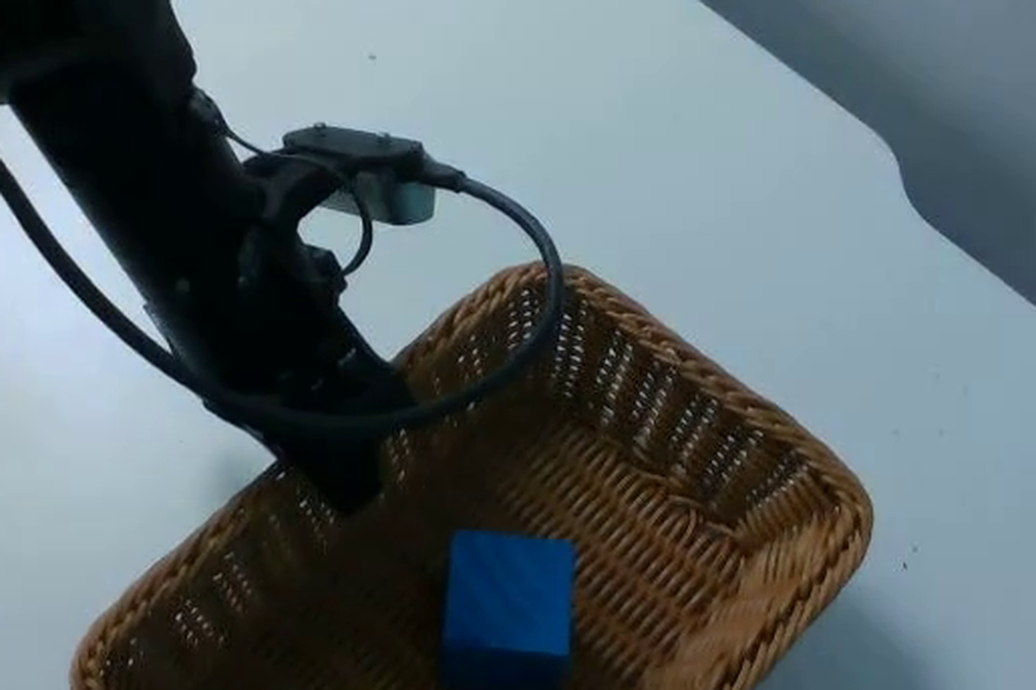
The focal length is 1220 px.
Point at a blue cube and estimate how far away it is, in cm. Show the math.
Location: (505, 634)
Endpoints: (447, 609), (569, 621)
Size in the image = sqrt((569 - 447)^2 + (621 - 609)^2) = 123 px
Physical size ≈ 4.8 cm
Distance from the camera = focal length * physical size / size in the image = 1220 * 4.8 / 123 = 47.6 cm
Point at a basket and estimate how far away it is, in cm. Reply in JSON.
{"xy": [242, 674], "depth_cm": 51.9}
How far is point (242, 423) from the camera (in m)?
0.45
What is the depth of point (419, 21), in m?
0.73
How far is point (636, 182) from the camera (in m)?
0.68
